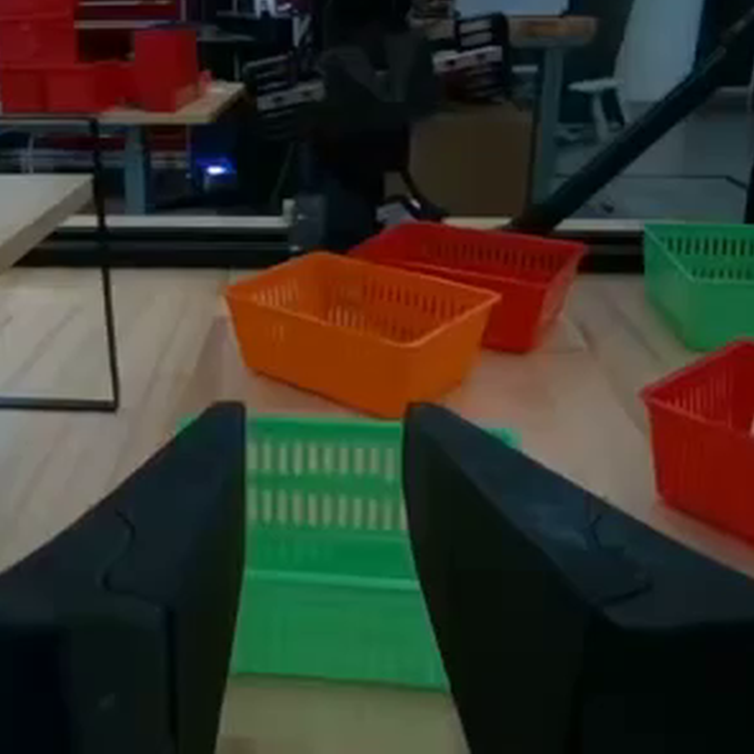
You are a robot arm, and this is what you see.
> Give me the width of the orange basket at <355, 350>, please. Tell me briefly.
Looks like 16.8 cm.
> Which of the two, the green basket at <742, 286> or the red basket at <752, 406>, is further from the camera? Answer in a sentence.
That's the green basket.
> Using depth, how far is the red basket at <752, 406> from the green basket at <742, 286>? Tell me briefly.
13.8 cm or so.
